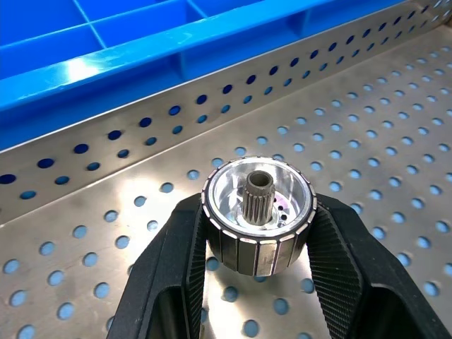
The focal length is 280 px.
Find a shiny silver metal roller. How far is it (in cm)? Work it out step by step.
Pixel: (258, 223)
Edge pixels: (258, 157), (258, 275)
Size in the image = 275 - 157 = 118 px
Physical size ≈ 3.9 cm
Distance = focal length * physical size / size in the image = 280 * 3.9 / 118 = 9.3 cm
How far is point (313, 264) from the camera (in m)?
0.089
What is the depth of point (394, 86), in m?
0.216
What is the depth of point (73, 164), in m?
0.141
